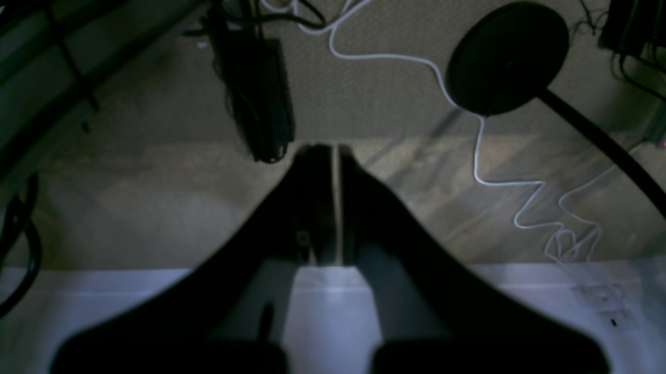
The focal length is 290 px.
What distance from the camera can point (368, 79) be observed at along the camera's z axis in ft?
1.784

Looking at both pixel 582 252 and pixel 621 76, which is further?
pixel 582 252

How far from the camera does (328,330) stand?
90.7cm

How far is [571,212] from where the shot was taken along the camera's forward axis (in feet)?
2.855

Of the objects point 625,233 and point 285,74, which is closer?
point 285,74

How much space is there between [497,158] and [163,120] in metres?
0.764

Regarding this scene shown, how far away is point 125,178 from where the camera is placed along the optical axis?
687 mm

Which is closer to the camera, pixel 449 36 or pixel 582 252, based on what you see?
pixel 449 36

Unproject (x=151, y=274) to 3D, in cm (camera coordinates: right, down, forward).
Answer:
(-64.7, 31.0, 100.9)

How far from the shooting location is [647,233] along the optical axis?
3.238 feet

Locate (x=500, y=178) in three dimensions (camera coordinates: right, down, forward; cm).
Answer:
(44.0, -2.2, 75.2)

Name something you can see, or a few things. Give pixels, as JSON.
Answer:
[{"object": "loose white cable", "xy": [476, 156]}]

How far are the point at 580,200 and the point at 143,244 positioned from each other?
1307 mm

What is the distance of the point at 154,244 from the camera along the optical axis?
0.863m

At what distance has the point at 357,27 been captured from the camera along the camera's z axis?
1.571ft

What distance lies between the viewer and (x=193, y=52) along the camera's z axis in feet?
1.641

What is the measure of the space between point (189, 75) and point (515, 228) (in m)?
0.986

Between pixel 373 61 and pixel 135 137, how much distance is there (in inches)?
20.59
